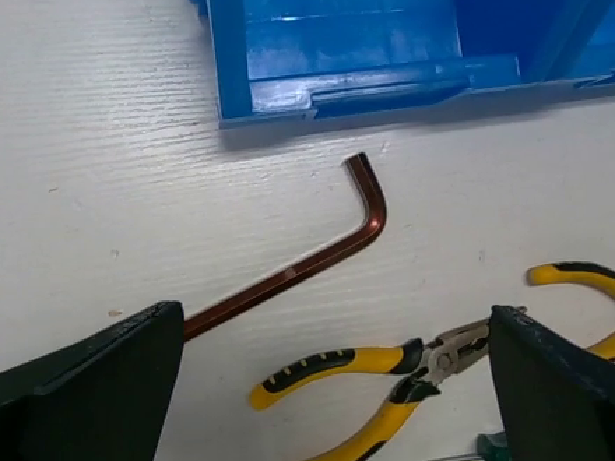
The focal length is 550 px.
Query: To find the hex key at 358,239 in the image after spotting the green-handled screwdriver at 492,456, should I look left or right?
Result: left
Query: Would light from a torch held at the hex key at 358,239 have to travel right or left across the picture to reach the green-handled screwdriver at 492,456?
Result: right
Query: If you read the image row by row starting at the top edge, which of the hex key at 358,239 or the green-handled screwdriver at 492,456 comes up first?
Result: the hex key
